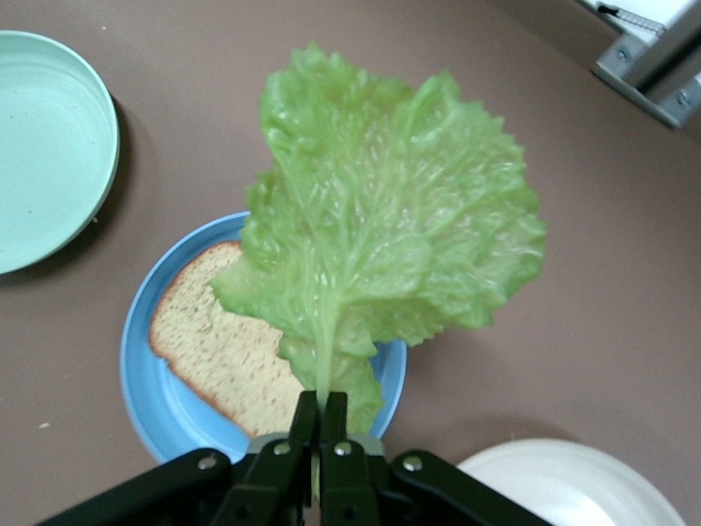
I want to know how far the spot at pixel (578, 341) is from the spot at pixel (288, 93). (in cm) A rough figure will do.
28 centimetres
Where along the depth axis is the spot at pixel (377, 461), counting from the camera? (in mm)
120 millimetres
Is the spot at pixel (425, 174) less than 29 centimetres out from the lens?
Yes
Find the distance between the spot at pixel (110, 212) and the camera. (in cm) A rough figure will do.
34 centimetres
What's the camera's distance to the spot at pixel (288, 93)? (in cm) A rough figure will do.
15 centimetres
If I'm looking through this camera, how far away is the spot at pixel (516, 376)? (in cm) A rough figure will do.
31 centimetres
